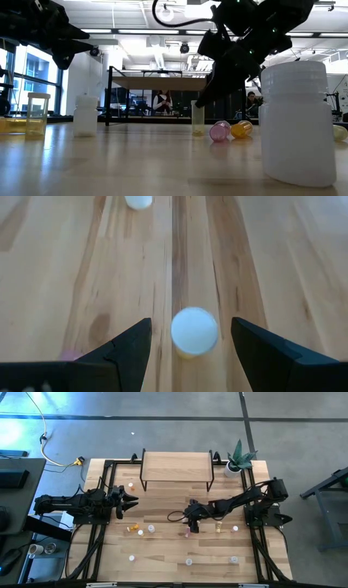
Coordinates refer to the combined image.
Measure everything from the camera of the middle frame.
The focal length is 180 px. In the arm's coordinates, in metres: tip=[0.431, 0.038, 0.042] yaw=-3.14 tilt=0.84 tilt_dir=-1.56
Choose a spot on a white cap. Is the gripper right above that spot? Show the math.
White cap: pixel (194, 331)
Spot straight below the gripper: (194, 323)
Offset right in the image ≈ -0.001 m
Offset up in the image ≈ -0.008 m
Image right, in the arm's axes = (cos(yaw), sin(yaw)) = (cos(-3.14), sin(-3.14)) = (-1.000, -0.002)
Image up, in the arm's axes = (-sin(yaw), cos(yaw)) = (0.002, -1.000)
Move = offset right × image right + offset up × image up = -0.001 × (-1.000, -0.002) + (-0.008) × (0.002, -1.000) = (0.001, 0.008) m
New position = tip + move = (0.431, 0.038) + (0.001, 0.008) = (0.432, 0.046) m
Length of the move = √(0.001² + 0.008²) = 0.008 m
Lined up (within 0.02 m)? 0.008 < 0.02, so yes
